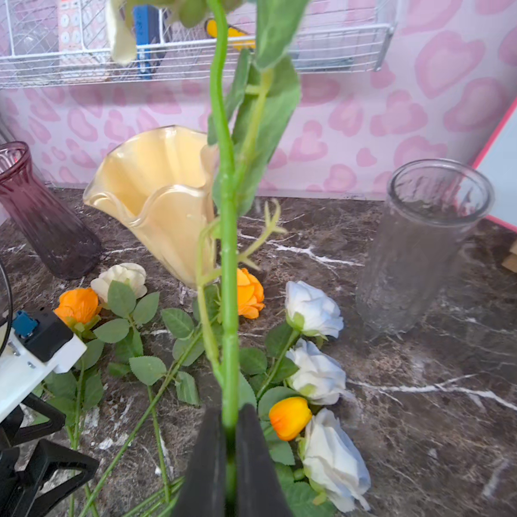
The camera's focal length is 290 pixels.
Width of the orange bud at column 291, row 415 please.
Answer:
4.3 cm
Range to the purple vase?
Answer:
39.1 cm
